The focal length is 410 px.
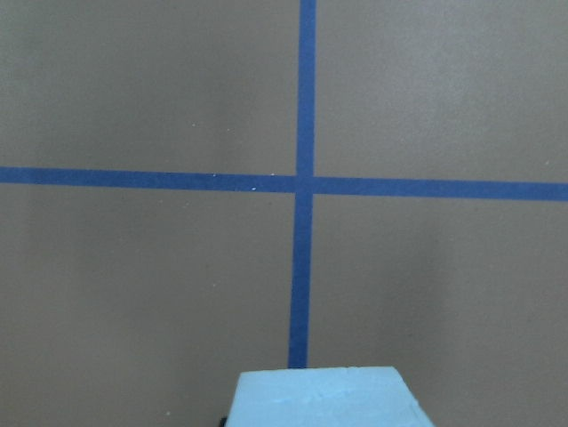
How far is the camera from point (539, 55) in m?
0.234

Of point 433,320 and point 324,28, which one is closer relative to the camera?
point 433,320

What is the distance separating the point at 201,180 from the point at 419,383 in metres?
0.160

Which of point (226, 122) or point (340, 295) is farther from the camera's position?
point (226, 122)

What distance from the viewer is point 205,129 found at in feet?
0.791

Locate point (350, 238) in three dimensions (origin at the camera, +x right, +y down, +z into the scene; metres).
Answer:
(0.036, 0.014, 0.224)

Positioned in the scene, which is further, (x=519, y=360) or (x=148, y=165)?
(x=148, y=165)

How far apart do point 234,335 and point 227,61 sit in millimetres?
160

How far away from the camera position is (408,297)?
21.6cm

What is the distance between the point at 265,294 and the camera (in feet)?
0.728

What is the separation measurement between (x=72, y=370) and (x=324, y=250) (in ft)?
0.497

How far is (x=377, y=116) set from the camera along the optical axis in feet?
0.770

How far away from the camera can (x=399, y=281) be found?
21.8cm

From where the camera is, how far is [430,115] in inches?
9.15

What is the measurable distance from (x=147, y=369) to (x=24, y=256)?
9.8 centimetres

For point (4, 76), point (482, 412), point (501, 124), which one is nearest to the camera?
point (482, 412)

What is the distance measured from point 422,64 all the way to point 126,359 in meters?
0.235

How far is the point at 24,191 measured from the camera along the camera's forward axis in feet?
0.798

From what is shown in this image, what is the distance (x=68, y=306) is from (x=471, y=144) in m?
0.242

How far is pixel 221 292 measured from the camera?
22.4 centimetres

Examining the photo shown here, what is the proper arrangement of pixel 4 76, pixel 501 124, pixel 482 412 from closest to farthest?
1. pixel 482 412
2. pixel 501 124
3. pixel 4 76

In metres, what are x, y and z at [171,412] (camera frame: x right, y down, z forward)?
(-0.059, 0.104, 0.215)

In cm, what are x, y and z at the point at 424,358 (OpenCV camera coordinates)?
(7.2, 7.5, 21.0)
